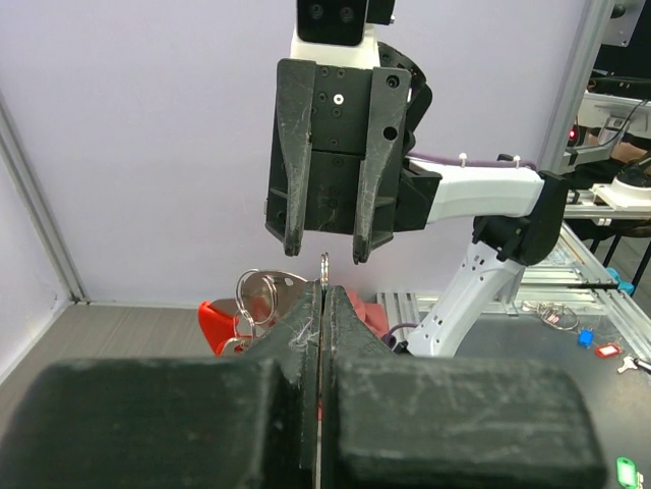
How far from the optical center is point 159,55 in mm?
668

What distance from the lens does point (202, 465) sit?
3.0cm

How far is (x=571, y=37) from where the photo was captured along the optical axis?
628 mm

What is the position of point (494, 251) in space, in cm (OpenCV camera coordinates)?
(22.0, 0.6, 51.6)

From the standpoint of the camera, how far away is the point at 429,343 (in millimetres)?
571

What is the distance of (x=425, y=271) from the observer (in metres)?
0.90

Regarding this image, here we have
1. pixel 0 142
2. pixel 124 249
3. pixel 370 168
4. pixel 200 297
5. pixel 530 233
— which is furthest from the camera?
pixel 200 297

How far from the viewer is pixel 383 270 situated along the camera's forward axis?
90.4 cm

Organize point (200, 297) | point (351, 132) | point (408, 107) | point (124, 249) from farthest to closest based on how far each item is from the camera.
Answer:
1. point (200, 297)
2. point (124, 249)
3. point (408, 107)
4. point (351, 132)

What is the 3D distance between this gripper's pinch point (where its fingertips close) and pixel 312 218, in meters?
0.11

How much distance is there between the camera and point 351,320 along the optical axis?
0.10m

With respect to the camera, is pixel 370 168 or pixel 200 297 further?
pixel 200 297

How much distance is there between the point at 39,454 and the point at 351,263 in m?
0.87

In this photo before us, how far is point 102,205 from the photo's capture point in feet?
2.73

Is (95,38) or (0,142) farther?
(0,142)

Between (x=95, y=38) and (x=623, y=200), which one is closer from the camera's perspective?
(x=95, y=38)

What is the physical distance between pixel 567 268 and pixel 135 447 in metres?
1.17

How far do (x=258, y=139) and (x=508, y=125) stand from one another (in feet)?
1.49

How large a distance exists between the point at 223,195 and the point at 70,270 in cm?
43.3

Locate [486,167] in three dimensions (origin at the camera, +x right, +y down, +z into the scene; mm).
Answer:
(181, -89, 447)

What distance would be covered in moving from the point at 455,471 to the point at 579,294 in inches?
42.55

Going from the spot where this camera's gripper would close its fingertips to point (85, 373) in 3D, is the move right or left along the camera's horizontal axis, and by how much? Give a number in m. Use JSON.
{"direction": "left", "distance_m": 0.019}

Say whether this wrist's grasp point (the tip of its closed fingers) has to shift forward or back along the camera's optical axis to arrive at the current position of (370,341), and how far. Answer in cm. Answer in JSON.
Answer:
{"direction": "back", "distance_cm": 6.0}

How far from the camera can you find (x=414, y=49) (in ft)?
2.12

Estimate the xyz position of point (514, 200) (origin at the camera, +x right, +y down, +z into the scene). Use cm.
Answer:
(21.7, -5.3, 45.7)

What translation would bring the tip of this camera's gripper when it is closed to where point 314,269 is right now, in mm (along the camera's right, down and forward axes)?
(-23, 35, 754)

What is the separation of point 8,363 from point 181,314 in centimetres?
32.9
